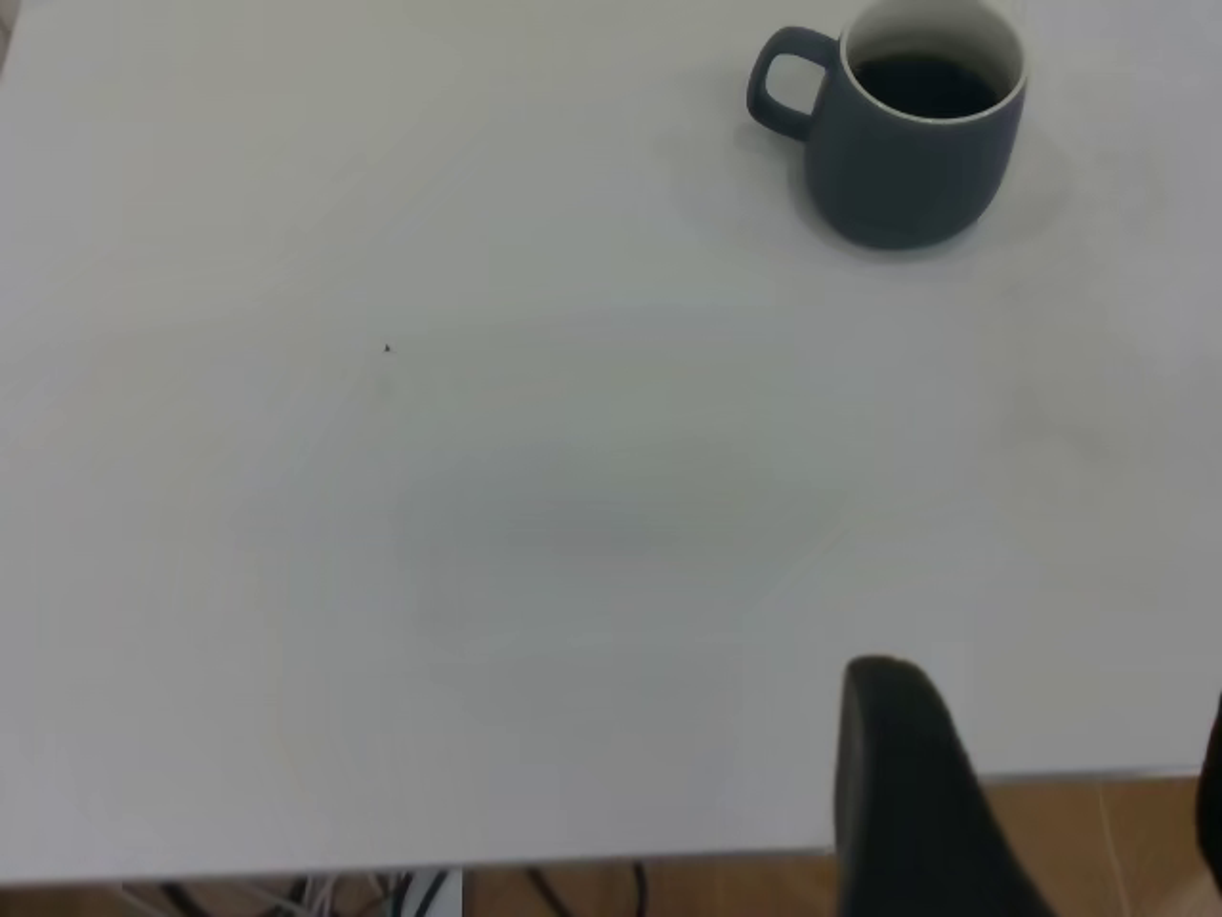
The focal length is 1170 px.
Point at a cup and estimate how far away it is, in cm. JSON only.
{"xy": [909, 128], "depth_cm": 49.4}
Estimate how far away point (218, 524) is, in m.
0.51
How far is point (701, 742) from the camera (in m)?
0.47
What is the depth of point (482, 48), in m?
0.62
